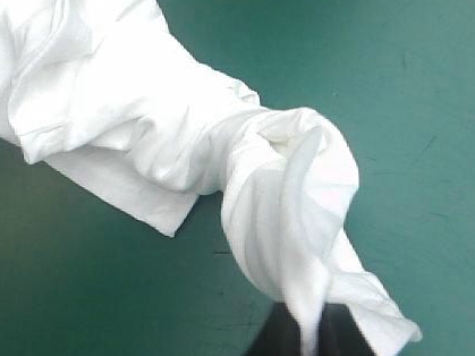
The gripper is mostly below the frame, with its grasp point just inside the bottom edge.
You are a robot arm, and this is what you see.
Should the end effector go left or right so it's aligned with the white cloth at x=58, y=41?
left
Is the white cloth beyond where the jaws end up after a 8 cm advance along their pointing direction?
yep
Need the vertical delta between the gripper's pointing axis and the white cloth in end-effector coordinates.
up by 5.0 cm
